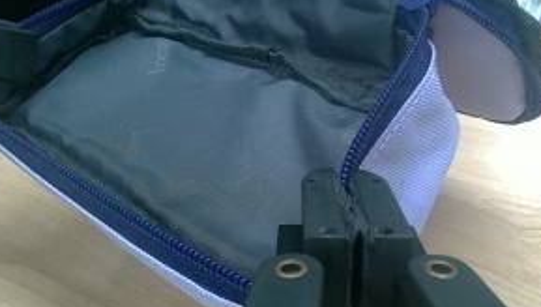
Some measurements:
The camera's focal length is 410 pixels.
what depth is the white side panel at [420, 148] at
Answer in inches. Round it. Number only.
5
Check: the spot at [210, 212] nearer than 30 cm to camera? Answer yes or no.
Yes.
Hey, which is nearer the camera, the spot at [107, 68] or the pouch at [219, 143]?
pouch at [219, 143]
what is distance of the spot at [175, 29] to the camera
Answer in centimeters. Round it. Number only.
22
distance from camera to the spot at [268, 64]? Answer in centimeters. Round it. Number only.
20
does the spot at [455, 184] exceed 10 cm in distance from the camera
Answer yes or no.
Yes.
